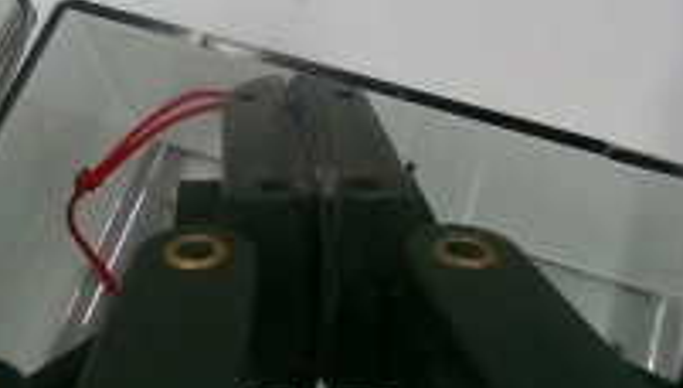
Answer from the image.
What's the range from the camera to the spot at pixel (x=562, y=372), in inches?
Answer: 2.5 in
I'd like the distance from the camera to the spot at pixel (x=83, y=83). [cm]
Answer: 12.5 cm
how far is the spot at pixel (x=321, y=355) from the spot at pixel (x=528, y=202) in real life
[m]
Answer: 0.053 m
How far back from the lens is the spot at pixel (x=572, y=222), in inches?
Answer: 5.1 in
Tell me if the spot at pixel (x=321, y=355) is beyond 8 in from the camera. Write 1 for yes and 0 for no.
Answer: 0
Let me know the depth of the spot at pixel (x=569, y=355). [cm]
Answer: 6.5 cm
